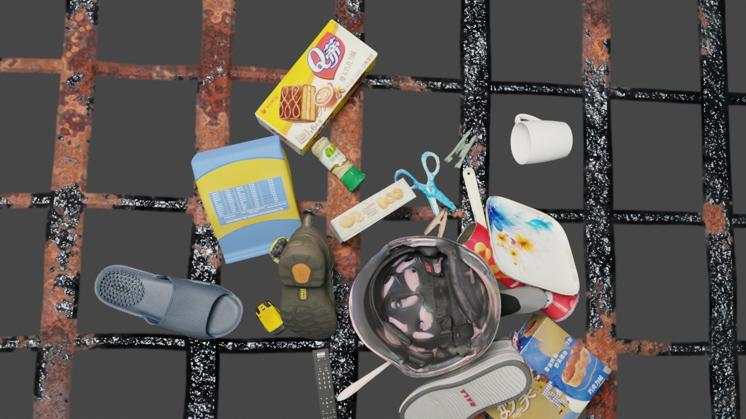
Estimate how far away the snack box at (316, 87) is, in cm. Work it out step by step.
Opposite edges: (354, 36), (275, 134)
True size across the line of sight ≈ 23.5 cm
Apparent size = √((354 − 275)² + (134 − 36)²) = 126 px
Focal length ≈ 530 px
Distance = focal length × true size ÷ apparent size = 530 × 23.5 ÷ 126 = 98.8 cm
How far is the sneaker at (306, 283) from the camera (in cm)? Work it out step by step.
Opposite edges: (304, 214), (310, 339)
True size across the line of sight ≈ 21.7 cm
Apparent size = √((310 − 304)² + (339 − 214)²) = 125 px
Distance = focal length × true size ÷ apparent size = 530 × 21.7 ÷ 125 = 92.0 cm
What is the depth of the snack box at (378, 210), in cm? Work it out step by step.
Opposite edges: (333, 233), (409, 186)
True size across the line of sight ≈ 15.9 cm
Apparent size = √((409 − 333)² + (233 − 186)²) = 89 px
Distance = focal length × true size ÷ apparent size = 530 × 15.9 ÷ 89 = 94.7 cm
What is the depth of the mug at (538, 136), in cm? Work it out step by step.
Opposite edges: (510, 139), (573, 139)
True size across the line of sight ≈ 11.9 cm
Apparent size = 573 − 510 = 63 px
Distance = focal length × true size ÷ apparent size = 530 × 11.9 ÷ 63 = 100.1 cm
